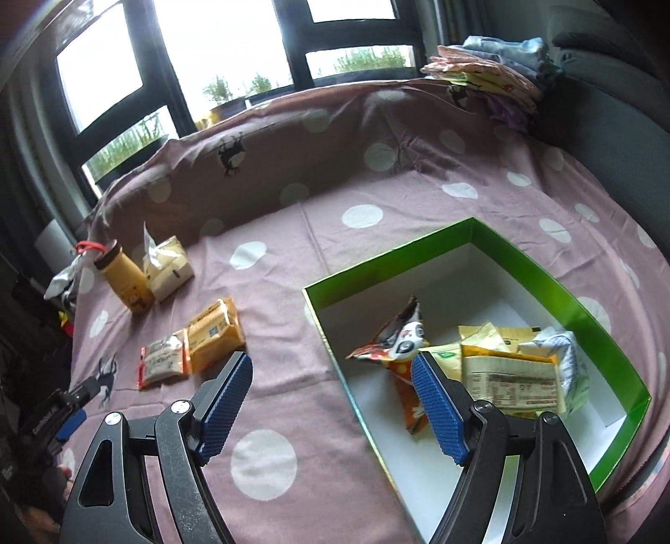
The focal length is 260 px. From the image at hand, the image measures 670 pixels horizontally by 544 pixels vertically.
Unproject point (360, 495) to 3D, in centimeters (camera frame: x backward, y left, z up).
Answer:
(-15.3, -2.2, -16.4)

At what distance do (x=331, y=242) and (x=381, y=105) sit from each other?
0.373 meters

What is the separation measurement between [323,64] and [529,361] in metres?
1.352

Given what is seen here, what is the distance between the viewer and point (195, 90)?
0.809m

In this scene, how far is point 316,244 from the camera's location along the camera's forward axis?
385 mm

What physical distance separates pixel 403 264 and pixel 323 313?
94 millimetres

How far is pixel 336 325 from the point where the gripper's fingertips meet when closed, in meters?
0.137

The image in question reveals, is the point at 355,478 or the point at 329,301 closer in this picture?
the point at 355,478

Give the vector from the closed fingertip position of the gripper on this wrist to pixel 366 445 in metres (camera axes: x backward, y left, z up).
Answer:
(-0.053, -0.027, -0.095)

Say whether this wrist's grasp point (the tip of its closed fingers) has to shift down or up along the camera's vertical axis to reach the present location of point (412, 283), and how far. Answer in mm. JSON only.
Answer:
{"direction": "up", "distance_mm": 39}

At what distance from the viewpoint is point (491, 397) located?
4.63 inches

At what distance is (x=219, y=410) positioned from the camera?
75mm

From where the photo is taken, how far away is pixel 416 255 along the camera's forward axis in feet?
0.822

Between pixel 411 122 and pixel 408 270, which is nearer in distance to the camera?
pixel 408 270

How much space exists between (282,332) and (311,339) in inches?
1.50

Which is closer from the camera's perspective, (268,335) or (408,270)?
(408,270)

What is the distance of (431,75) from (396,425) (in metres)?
0.878

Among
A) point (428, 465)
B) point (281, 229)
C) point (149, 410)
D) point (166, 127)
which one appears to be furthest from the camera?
point (166, 127)

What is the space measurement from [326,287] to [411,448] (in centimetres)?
16.0

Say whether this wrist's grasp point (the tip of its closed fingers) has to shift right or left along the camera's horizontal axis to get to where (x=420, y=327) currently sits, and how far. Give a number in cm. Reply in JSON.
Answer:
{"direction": "right", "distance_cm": 6.7}

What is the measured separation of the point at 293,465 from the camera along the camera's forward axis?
182mm

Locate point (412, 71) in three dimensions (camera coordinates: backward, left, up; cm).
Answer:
(-100.9, -44.2, 118.8)

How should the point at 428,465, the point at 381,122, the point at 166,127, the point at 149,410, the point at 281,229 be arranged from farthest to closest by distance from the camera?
the point at 166,127 → the point at 381,122 → the point at 281,229 → the point at 149,410 → the point at 428,465

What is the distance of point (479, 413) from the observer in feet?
0.216

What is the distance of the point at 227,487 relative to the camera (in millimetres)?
171

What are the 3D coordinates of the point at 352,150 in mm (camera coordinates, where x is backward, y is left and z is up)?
(-506, -43, 296)

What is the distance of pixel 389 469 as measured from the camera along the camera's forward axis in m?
0.163
